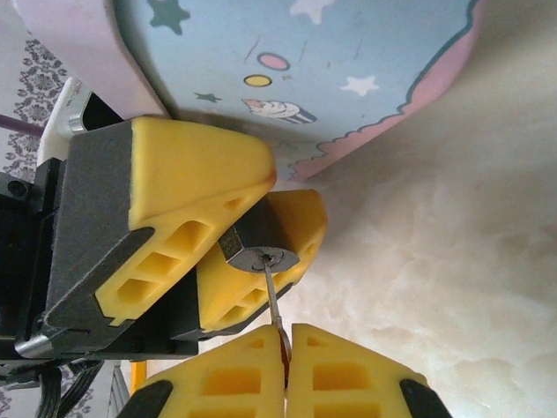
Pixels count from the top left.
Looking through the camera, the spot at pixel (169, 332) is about 5.3 inches away.
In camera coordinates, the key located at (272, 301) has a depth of 4.0 inches.
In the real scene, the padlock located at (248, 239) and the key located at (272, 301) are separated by 0.8 inches, point to point.
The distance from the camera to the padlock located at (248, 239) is 3.9 inches.
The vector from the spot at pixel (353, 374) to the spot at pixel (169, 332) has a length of 3.5 inches.
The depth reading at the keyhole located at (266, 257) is 4.2 inches.
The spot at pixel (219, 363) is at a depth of 2.8 inches.
